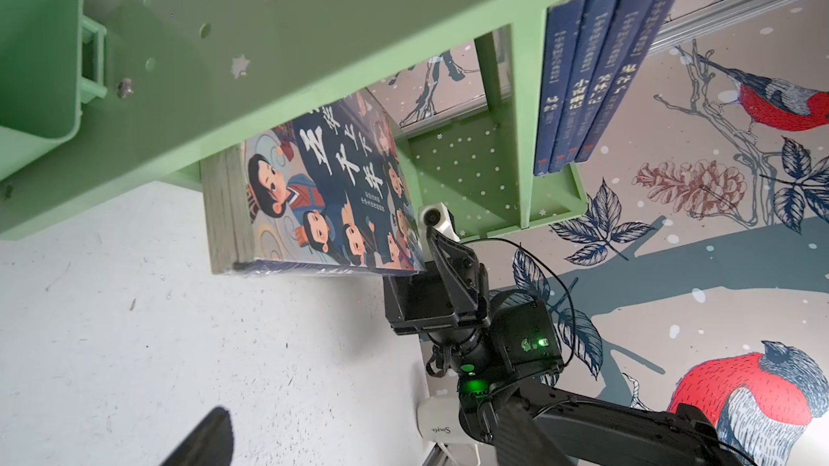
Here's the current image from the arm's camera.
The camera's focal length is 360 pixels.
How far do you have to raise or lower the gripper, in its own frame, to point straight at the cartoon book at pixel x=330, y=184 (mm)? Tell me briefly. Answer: Should be 4 mm up.
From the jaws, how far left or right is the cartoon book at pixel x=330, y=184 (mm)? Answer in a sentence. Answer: It's 19 mm to the left.
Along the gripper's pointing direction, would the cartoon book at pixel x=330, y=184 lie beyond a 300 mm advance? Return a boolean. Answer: False
